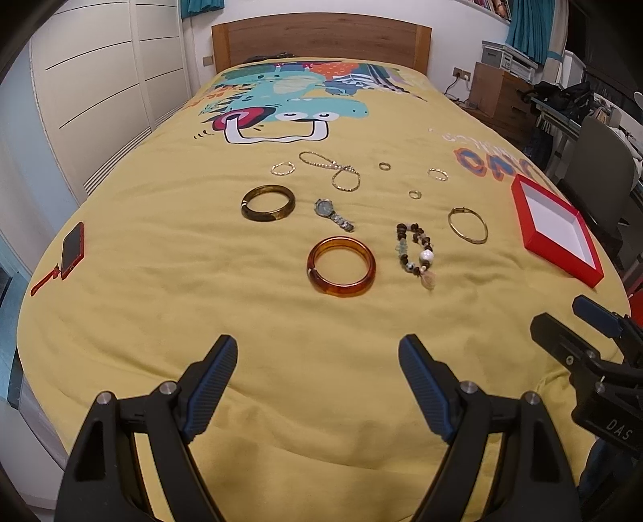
closer to camera: the wristwatch at (332,214) or the bed at (161,321)? Tell me briefly.
Answer:
The bed is closer.
closer to camera: the point at (187,398) or the point at (413,201)? Tell me briefly.
Answer:
The point at (187,398) is closer.
closer to camera: the point at (314,417) or the point at (301,234)? Tell me briefly.
Answer:
The point at (314,417) is closer.
closer to camera: the point at (261,149) or the point at (232,198)? Tell me briefly.
Answer:
The point at (232,198) is closer.
What's the distance between the wristwatch at (332,214) and the bed at (161,321)? Tell me briefly.
Answer:
0.246 metres or so.
Say the depth of the point at (168,445). Tell me briefly.
Answer:
Roughly 0.046 metres.
What distance is there between the point at (301,234) and the point at (413,201)? Tell me briefly.
Answer:
That's roughly 0.174 metres.
